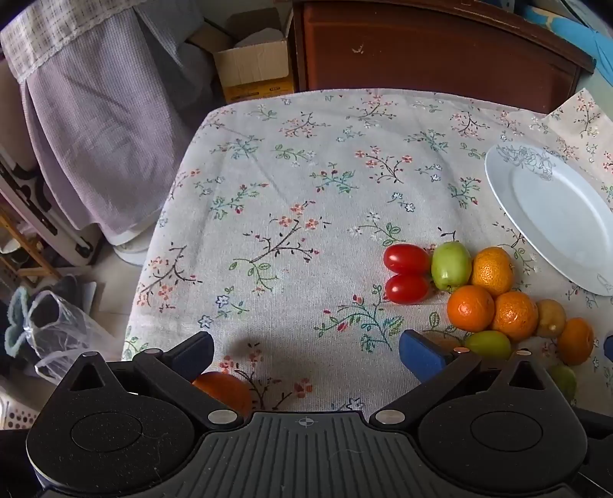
the spot at [354, 420] vs the spot at [94, 235] nearer camera: spot at [354, 420]
the spot at [277, 191] camera distance (millimetres): 233
Distance (the spot at [277, 191], the spot at [233, 79]) (millimetres): 321
shallower of the spot at [508, 315] and the spot at [233, 79]: spot at [508, 315]
distance from camera to the spot at [115, 327] (millimetres): 520
dist the spot at [94, 235] to the spot at [354, 420] (millimetres): 842
depth reading for the spot at [282, 290] (millimetres): 181
